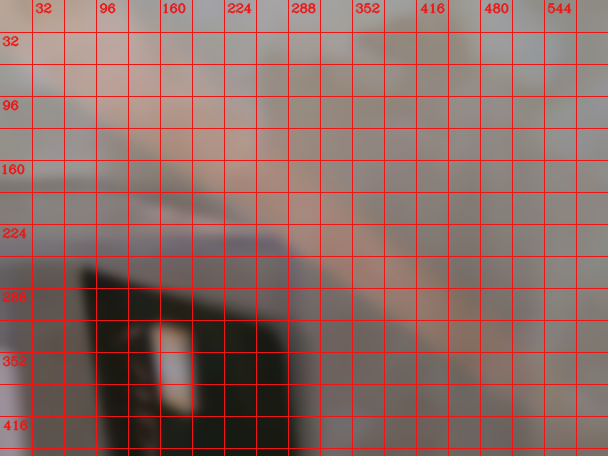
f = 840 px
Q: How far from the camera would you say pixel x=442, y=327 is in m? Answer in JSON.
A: {"answer_m": 0.174}
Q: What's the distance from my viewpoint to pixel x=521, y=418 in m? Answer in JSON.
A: {"answer_m": 0.181}
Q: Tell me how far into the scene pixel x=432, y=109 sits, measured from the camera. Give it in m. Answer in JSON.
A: {"answer_m": 0.167}
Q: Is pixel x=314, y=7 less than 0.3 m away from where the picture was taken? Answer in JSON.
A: {"answer": true}
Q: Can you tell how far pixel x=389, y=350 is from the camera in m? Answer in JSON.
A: {"answer_m": 0.172}
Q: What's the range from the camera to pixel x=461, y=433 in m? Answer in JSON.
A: {"answer_m": 0.178}
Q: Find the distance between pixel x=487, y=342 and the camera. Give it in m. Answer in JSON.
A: {"answer_m": 0.176}
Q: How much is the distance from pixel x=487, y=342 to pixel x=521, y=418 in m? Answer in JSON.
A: {"answer_m": 0.020}
